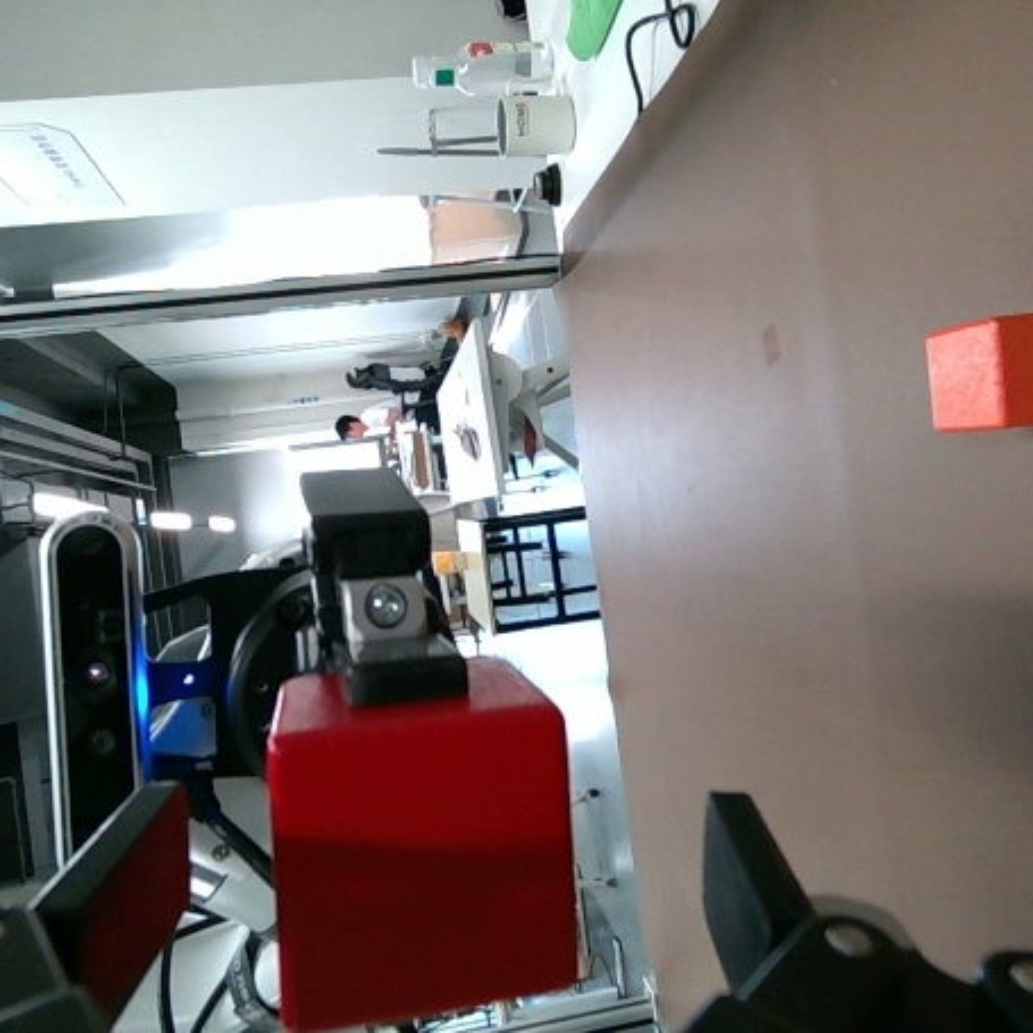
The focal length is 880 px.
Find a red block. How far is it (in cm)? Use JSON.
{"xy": [421, 841], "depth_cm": 14.4}
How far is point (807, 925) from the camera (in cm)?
11.0
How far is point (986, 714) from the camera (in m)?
0.498
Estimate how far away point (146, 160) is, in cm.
302.6
